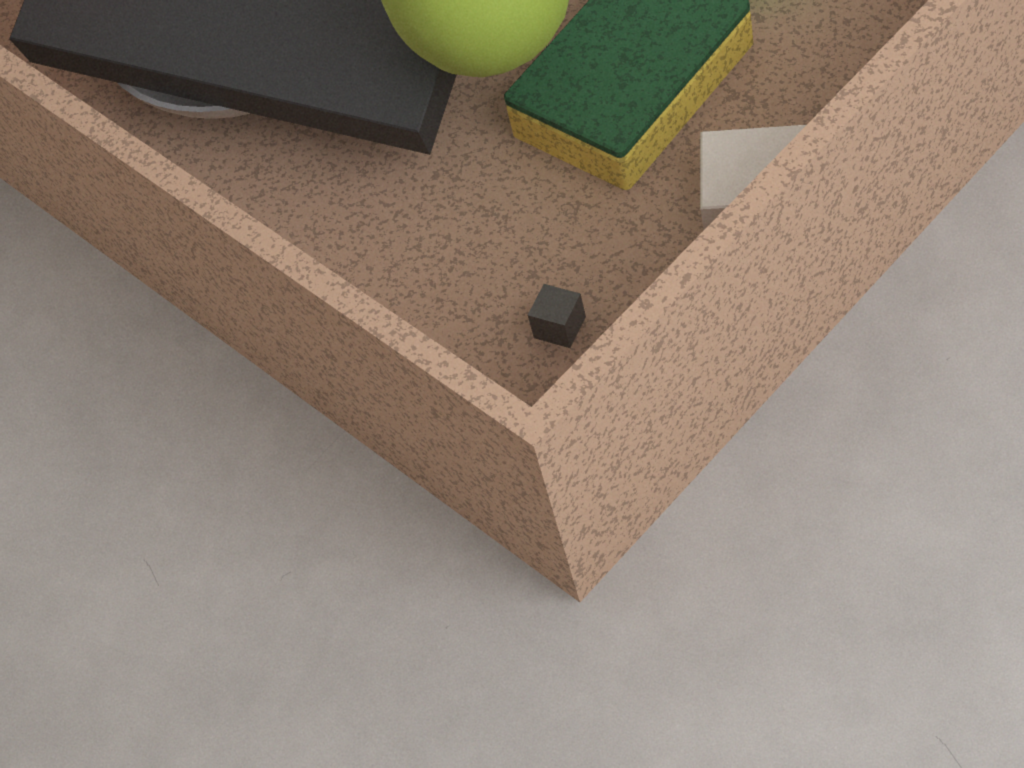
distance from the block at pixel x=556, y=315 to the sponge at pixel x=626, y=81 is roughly twelve centimetres
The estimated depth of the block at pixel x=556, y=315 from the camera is eighty-seven centimetres.
